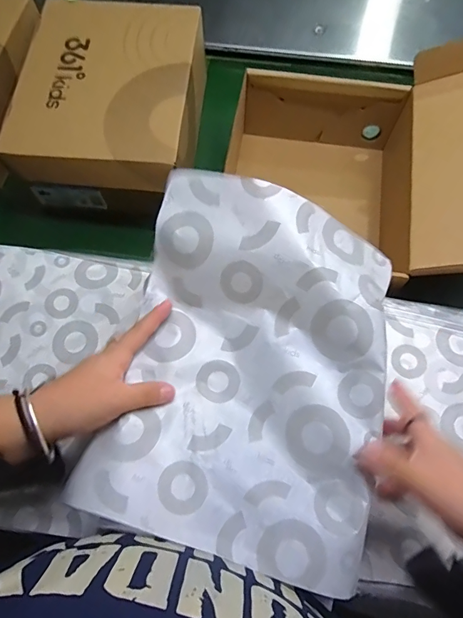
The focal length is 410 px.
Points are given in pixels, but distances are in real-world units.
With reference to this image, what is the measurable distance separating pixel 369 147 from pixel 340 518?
1.853ft

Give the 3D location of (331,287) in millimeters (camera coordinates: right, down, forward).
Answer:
(78, -16, 320)

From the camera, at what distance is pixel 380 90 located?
1.914ft

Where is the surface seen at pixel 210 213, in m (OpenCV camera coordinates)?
(-0.018, -0.079, 0.342)

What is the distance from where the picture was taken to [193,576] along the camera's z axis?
0.227 metres

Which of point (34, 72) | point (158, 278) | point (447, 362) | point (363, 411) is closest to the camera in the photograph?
point (363, 411)

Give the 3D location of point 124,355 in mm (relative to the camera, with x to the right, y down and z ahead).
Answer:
(-88, 38, 330)

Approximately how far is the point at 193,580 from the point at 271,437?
0.392 ft

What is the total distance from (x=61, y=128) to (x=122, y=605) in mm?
543

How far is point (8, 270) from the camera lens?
45.4 cm

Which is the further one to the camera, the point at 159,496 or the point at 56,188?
the point at 56,188

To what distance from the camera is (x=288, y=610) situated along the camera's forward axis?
0.752 ft

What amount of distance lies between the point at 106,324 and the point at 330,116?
0.455 m

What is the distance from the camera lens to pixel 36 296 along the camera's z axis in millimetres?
441

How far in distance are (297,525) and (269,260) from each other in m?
0.199

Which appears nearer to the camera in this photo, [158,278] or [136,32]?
[158,278]

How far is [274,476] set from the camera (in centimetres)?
29.9

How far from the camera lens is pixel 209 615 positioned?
0.664ft

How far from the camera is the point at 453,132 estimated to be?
1.680ft

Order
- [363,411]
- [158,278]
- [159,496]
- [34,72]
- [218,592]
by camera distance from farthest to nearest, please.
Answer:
[34,72] > [158,278] > [363,411] > [159,496] > [218,592]

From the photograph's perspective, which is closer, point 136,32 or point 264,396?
point 264,396

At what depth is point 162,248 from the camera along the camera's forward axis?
35.3 cm

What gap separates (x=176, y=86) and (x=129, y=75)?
0.065 m
